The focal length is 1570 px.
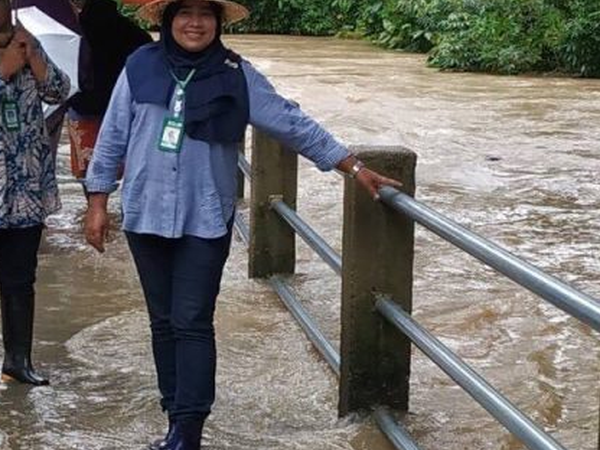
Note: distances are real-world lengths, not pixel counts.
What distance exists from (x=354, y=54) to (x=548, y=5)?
492 cm

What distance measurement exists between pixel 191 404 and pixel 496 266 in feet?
4.92

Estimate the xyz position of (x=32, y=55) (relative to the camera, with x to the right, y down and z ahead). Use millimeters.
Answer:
(-1044, -663, 6048)

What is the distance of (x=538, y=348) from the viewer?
291 inches

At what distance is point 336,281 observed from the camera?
8.72 meters

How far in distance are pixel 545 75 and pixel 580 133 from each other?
7.46 m

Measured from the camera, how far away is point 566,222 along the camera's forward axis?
10705 millimetres

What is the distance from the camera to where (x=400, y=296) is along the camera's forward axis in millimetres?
5734

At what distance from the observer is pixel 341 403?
19.8 feet

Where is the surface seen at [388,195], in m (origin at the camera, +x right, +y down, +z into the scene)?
(0.30, -0.10, 5.43)

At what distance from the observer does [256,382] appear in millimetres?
6668

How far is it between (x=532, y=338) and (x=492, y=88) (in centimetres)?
1374

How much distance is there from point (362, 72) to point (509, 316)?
15.7m

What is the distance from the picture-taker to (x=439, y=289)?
8.50 m

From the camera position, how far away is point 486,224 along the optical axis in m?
10.6

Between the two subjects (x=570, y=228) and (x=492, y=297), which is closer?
(x=492, y=297)

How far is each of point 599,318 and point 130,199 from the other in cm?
231

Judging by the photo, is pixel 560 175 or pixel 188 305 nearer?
pixel 188 305

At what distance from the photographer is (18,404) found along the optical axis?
20.3 ft

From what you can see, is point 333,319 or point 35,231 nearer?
point 35,231

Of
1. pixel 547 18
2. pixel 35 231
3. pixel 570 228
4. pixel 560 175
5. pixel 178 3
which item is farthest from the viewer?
pixel 547 18

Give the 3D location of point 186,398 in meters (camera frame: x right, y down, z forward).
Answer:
(-0.39, 0.60, 5.42)

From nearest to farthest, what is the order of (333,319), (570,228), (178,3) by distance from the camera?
(178,3) → (333,319) → (570,228)
